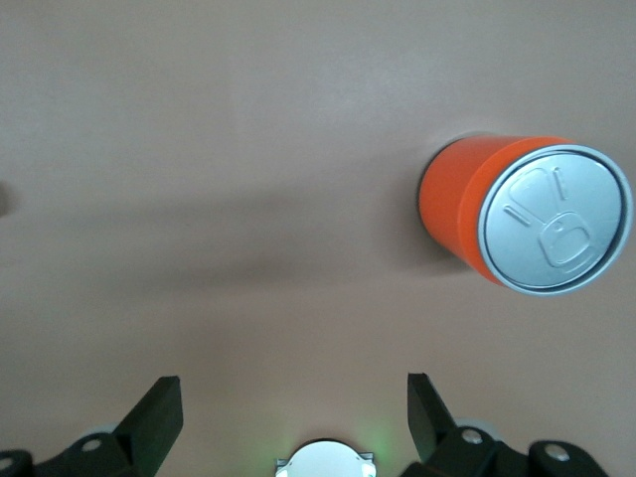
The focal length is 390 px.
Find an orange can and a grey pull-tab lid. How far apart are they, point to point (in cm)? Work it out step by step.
Orange can: at (535, 211), depth ≈ 40.2 cm
Grey pull-tab lid: at (555, 218), depth ≈ 40.4 cm
Offset in the image plane ≈ 2.3 cm
Depth offset = 40.4 - 40.2 = 0.2 cm
Straight-line distance = sqrt(offset in the image plane^2 + depth offset^2) = sqrt(2.3^2 + 0.2^2) = 2.3 cm
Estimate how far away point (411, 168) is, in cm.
59.0
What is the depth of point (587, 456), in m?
0.092
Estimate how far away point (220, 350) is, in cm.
67.0
